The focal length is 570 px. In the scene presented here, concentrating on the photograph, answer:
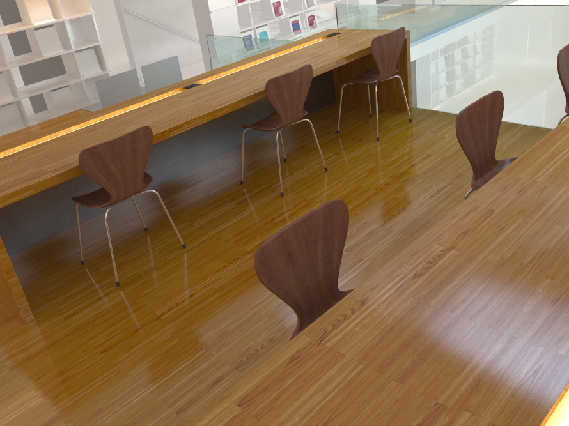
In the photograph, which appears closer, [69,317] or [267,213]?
[69,317]

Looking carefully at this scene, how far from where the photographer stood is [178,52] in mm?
9834

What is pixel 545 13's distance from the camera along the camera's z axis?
3464 millimetres

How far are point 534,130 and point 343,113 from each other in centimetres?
146

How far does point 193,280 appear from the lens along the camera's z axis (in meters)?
2.69

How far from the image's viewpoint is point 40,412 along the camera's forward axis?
204 cm

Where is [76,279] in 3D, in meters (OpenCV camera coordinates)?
(-1.05, 0.34, 2.84)

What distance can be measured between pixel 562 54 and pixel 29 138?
2.77m

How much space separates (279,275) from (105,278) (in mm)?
1532

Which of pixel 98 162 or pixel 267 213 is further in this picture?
pixel 267 213

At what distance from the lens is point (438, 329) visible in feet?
4.15

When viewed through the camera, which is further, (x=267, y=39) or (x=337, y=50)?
(x=267, y=39)

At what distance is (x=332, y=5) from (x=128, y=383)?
1333 cm

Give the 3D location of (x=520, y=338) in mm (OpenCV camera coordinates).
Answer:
(497, 265, 1204)

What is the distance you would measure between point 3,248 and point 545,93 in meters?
3.26

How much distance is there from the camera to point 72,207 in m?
3.36

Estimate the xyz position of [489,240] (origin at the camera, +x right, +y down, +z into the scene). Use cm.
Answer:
(56, 7, 155)

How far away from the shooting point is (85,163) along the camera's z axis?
2471 mm

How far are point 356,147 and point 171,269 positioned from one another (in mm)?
1691

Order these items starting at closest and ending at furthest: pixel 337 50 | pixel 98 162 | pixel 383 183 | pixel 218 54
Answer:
pixel 98 162
pixel 383 183
pixel 337 50
pixel 218 54

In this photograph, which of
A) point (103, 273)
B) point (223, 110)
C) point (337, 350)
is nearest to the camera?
point (337, 350)

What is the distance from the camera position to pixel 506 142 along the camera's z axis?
3.65 metres

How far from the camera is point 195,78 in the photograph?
12.3 ft
